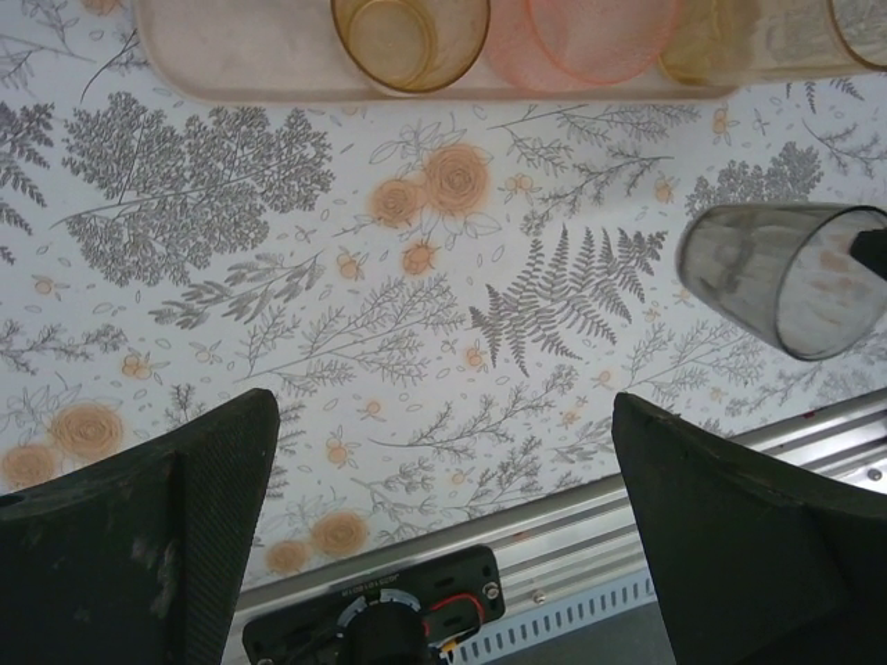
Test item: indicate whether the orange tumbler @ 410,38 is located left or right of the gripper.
left
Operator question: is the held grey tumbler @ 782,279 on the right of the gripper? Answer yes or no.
Yes
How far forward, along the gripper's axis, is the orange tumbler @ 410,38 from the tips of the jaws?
About 25.4cm.
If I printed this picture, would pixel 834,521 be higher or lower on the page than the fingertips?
Lower.
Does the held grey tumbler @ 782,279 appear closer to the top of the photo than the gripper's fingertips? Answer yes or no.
Yes.
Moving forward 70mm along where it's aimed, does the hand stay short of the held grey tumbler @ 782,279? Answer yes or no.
Yes
